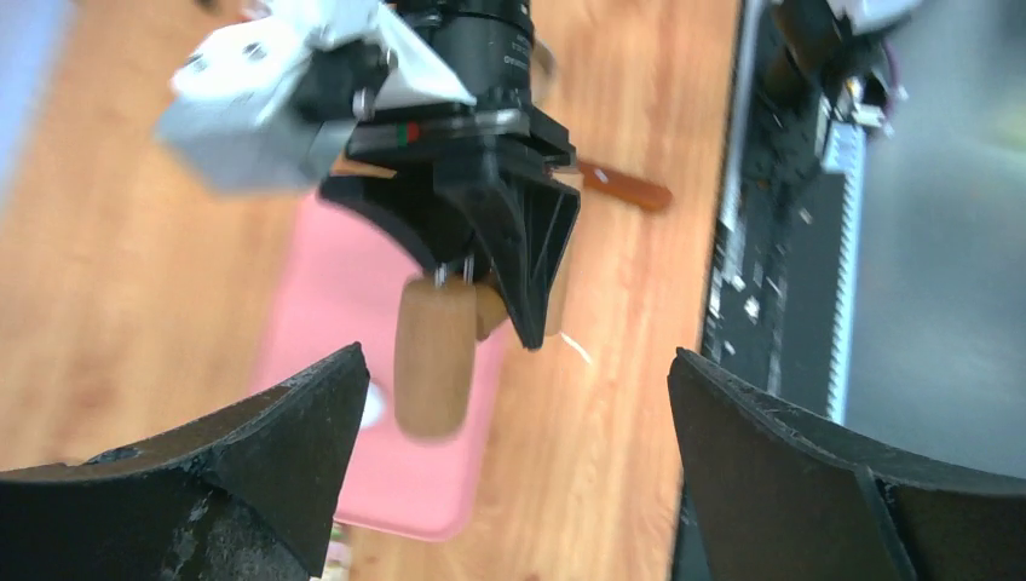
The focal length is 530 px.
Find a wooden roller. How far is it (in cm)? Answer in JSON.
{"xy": [436, 333], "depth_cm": 18.5}
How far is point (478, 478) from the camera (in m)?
0.467
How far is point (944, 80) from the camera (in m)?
0.529
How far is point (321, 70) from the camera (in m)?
0.131
